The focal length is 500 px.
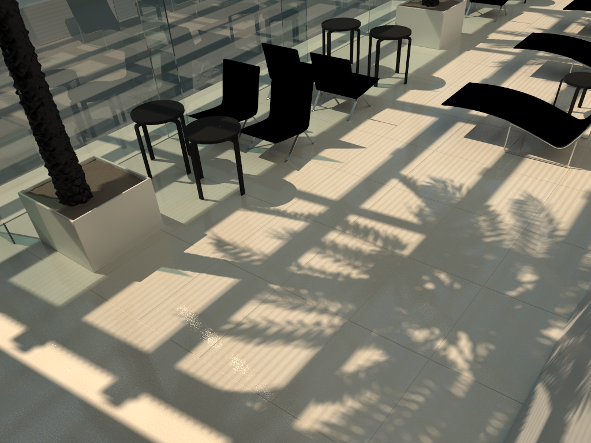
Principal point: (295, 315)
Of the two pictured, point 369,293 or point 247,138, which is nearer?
point 369,293

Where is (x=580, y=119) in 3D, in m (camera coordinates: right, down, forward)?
(3.85, -2.64, 6.79)

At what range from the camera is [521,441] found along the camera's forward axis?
10.4 feet

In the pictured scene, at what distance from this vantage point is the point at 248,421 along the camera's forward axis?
393 cm

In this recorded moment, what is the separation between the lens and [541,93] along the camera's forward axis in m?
8.07

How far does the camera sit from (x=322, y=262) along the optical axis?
5.29 meters

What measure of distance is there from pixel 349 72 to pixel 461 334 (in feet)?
15.2

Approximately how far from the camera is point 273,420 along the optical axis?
3931mm

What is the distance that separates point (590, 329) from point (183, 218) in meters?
4.41

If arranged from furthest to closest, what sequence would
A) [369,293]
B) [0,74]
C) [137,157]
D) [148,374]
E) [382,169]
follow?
[137,157] → [382,169] → [0,74] → [369,293] → [148,374]

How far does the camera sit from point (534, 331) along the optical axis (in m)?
4.46

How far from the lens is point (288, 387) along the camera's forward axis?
4.15m

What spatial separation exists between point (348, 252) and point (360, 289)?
1.97 ft

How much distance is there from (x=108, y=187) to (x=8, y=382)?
2248 mm

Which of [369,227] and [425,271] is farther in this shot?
[369,227]

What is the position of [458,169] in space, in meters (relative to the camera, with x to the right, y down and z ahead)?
(2.11, -1.88, 6.50)

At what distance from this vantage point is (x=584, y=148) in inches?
266

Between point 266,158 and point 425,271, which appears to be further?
point 266,158

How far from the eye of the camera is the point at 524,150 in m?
6.77

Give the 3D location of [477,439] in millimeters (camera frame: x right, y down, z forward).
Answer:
(1347, 924, 3723)

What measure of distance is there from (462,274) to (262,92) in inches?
214

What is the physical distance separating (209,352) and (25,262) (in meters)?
2.62

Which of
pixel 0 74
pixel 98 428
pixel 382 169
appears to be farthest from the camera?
pixel 382 169
